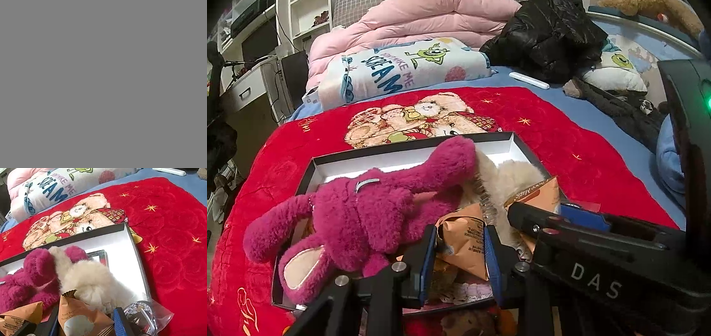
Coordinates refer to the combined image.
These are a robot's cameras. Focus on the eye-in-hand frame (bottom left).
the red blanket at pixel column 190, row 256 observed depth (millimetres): 180
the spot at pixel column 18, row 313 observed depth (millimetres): 102
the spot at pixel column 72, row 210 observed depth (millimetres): 420
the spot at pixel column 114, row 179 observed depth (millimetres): 553
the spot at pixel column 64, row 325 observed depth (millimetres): 81
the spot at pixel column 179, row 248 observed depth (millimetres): 199
